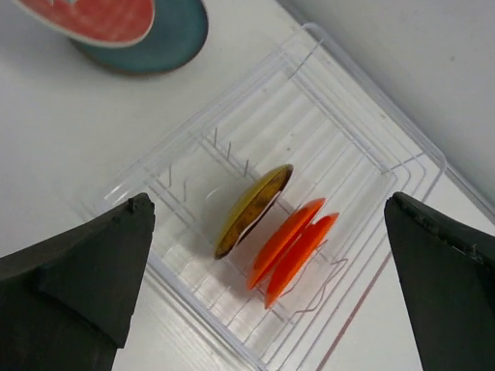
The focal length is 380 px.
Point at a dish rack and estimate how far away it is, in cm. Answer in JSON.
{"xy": [305, 110], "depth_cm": 65.0}
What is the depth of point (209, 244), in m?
0.519
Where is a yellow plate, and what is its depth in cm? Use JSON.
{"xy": [256, 199], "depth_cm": 44.7}
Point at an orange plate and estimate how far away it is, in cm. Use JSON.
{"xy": [314, 233], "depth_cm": 44.3}
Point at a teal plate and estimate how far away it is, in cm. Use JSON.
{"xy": [175, 38], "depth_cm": 58.4}
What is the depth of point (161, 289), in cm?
48.0
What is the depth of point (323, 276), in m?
0.564
